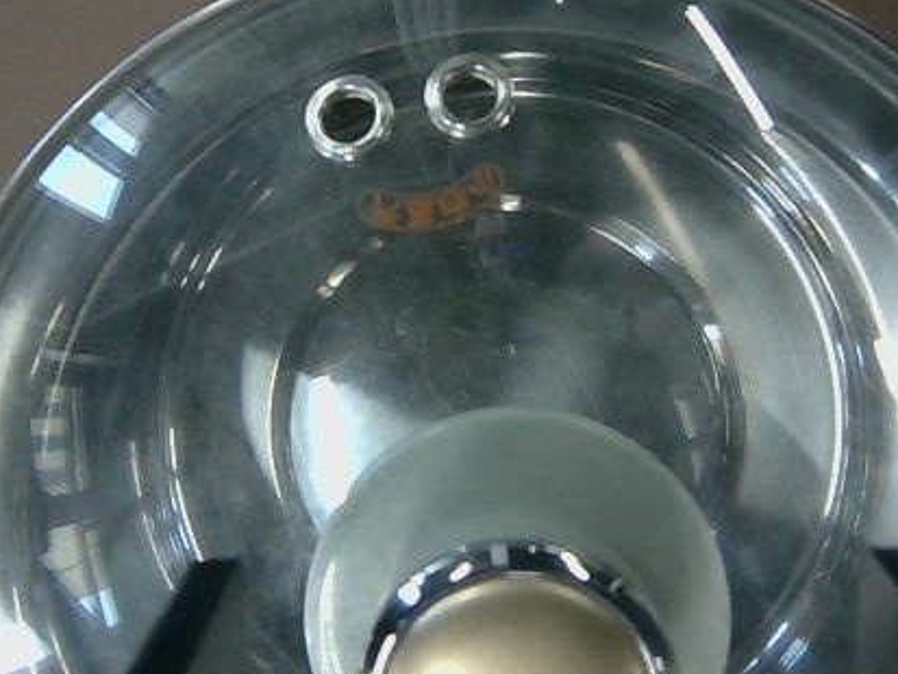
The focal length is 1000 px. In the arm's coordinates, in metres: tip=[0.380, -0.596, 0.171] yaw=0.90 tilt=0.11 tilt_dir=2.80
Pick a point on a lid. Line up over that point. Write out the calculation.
Lid: at (733, 298)
Spot straight below the gripper: (546, 573)
Gap right in the picture ≈ 0.054 m
Gap up in the picture ≈ 0.034 m
Picture right, in the arm's axes = (cos(yaw), sin(yaw)) = (cos(0.90), sin(0.90)) = (0.622, 0.783)
Picture up, in the arm's axes = (-sin(yaw), cos(yaw)) = (-0.783, 0.622)
Move = gap right × picture right + gap up × picture up = 0.054 × (0.622, 0.783) + 0.034 × (-0.783, 0.622) = (0.007, 0.063) m
Target = tip + move = (0.380, -0.596) + (0.007, 0.063) = (0.387, -0.533) m
Distance to move = √(0.007² + 0.063²) = 0.063 m
Lined up already (within 0.02 m)? 0.063 ≥ 0.02, so no
